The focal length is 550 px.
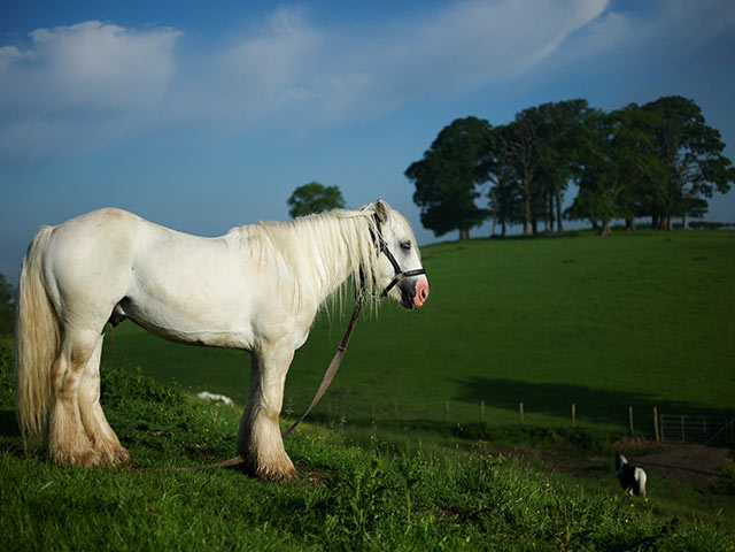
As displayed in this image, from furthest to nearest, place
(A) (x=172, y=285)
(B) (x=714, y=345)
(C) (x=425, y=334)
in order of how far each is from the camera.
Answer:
(C) (x=425, y=334), (B) (x=714, y=345), (A) (x=172, y=285)

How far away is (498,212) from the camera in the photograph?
7919cm

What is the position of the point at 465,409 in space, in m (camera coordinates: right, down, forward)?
(4.45, 6.07, 24.75)

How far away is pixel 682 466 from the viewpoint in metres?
18.0

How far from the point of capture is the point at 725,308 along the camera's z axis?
36312 millimetres

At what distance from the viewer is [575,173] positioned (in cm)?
7025

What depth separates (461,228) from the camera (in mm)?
79625

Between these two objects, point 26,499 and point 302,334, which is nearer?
point 26,499

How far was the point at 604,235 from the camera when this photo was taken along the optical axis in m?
64.3

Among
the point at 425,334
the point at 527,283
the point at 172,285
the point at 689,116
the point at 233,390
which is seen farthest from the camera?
the point at 689,116

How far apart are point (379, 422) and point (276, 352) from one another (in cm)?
1827

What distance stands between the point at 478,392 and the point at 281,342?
2389cm

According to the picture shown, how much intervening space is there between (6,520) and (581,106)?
84.2m

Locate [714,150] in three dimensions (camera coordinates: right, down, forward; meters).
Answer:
(45.15, -16.34, 70.94)

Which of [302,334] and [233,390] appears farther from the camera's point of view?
[233,390]

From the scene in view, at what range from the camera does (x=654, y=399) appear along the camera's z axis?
2509cm

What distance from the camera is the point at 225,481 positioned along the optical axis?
4586 mm

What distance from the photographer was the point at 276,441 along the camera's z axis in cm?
515

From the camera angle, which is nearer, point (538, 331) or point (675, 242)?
point (538, 331)

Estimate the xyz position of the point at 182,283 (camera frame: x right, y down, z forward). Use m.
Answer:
(-1.61, 0.06, 4.74)

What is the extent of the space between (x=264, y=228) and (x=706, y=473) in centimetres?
1788

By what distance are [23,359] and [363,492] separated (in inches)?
123

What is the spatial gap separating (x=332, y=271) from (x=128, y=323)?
153 feet
